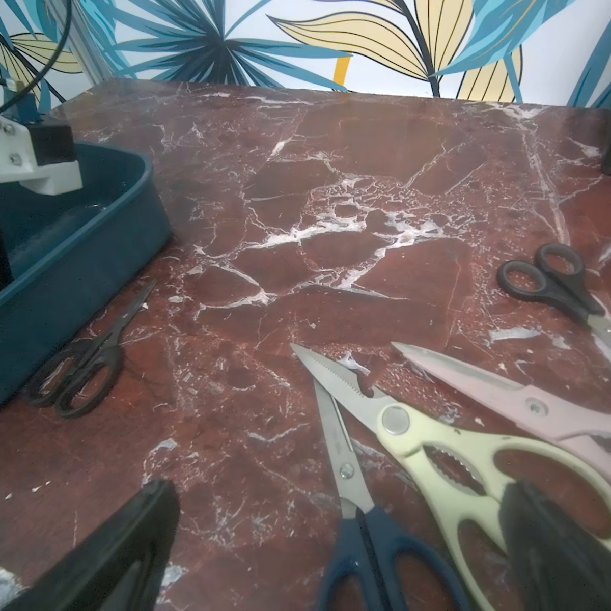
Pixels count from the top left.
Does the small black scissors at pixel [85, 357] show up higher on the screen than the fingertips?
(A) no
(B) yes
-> B
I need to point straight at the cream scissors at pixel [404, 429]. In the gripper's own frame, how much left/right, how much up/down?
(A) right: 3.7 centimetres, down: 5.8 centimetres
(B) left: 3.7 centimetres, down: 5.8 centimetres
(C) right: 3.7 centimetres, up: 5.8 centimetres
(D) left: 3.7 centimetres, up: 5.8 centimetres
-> A
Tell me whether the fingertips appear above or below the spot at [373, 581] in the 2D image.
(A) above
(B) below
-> A
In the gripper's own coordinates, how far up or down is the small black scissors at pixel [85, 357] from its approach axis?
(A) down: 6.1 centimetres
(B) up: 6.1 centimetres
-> A
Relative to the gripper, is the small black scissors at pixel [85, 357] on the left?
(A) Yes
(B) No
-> A
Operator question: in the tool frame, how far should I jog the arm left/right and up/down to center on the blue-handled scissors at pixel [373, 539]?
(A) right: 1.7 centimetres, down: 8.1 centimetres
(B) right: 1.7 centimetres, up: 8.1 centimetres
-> A
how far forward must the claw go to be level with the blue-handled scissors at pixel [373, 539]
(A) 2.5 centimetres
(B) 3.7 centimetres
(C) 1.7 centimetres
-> B
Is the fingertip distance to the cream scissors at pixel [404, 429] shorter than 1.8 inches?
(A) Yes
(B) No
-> B
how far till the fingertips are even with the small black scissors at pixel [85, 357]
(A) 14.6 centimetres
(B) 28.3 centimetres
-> A
